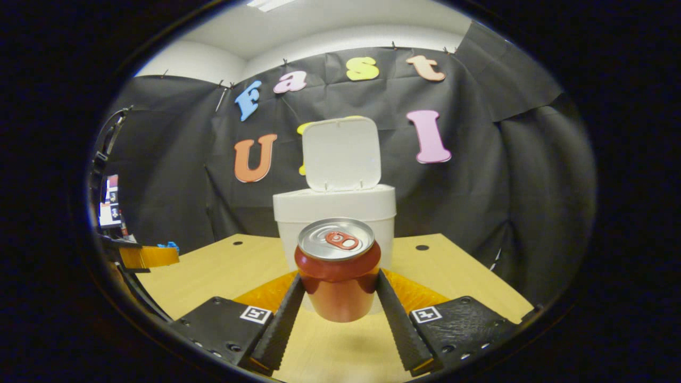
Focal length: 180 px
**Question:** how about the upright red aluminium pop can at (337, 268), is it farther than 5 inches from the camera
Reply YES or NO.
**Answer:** NO.

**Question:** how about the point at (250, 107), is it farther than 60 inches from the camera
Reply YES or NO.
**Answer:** NO.

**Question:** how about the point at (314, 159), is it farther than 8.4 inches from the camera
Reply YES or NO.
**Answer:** YES.

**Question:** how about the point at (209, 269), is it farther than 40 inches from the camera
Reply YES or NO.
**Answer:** NO.

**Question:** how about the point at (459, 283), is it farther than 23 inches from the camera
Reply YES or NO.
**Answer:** NO.

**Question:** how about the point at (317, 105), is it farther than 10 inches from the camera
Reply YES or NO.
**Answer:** YES.

